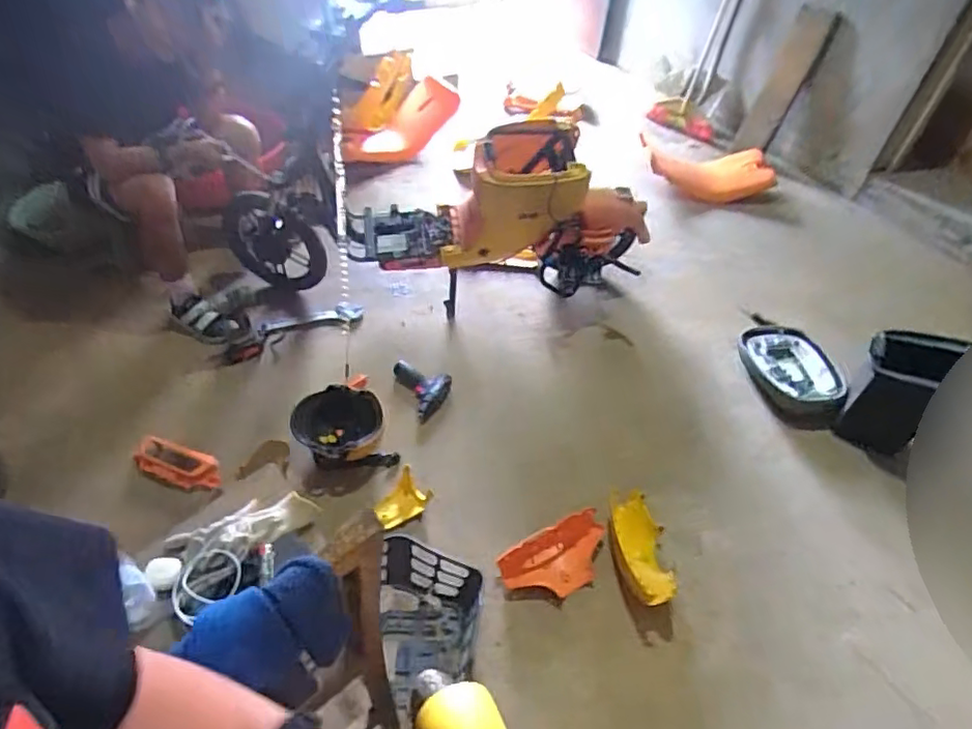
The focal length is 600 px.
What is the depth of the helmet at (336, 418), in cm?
166.8
